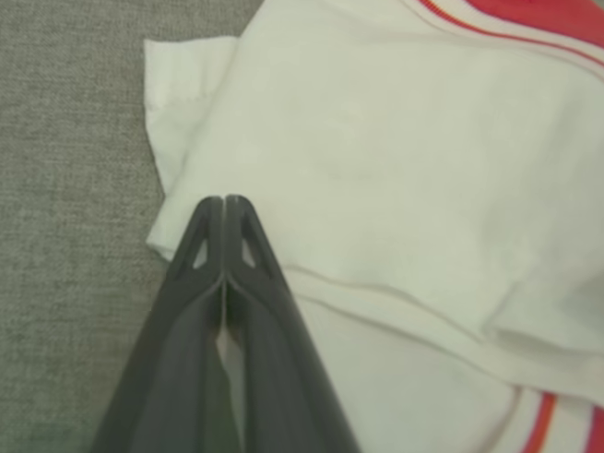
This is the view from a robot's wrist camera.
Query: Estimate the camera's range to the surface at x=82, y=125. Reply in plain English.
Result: Measured from the camera, the surface at x=82, y=125 is 11.0 cm away.
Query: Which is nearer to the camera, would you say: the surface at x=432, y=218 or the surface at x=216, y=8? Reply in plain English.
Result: Measured from the camera, the closer of the surface at x=432, y=218 and the surface at x=216, y=8 is the surface at x=432, y=218.
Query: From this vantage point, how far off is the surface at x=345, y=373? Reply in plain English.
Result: The estimated depth of the surface at x=345, y=373 from the camera is 9.5 cm.
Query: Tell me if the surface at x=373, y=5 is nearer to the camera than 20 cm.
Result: Yes
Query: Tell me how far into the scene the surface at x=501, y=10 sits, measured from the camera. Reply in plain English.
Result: Measured from the camera, the surface at x=501, y=10 is 15.6 cm away.
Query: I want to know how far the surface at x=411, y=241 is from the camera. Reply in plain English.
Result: Relative to the camera, the surface at x=411, y=241 sits at a depth of 11.1 cm.
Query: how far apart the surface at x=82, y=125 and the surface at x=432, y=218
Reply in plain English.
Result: The distance separating the surface at x=82, y=125 and the surface at x=432, y=218 is roughly 9.1 cm.
